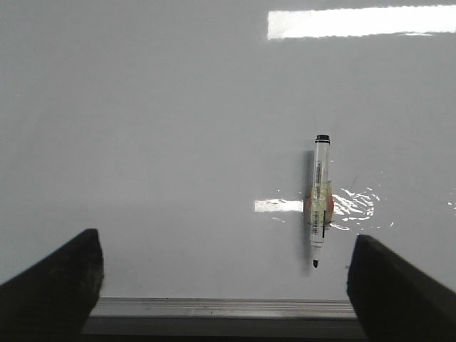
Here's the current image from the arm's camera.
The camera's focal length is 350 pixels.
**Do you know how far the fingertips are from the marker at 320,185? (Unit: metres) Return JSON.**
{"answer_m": 0.266}

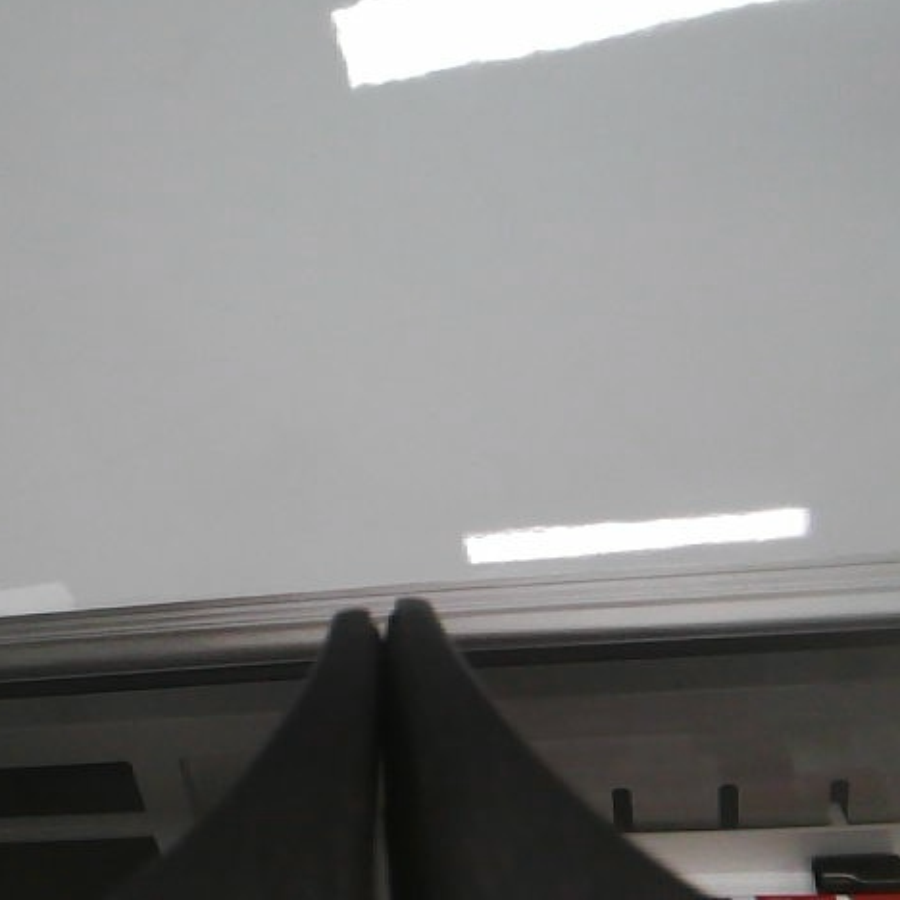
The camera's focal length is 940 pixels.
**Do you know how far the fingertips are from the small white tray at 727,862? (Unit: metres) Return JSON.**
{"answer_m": 0.309}

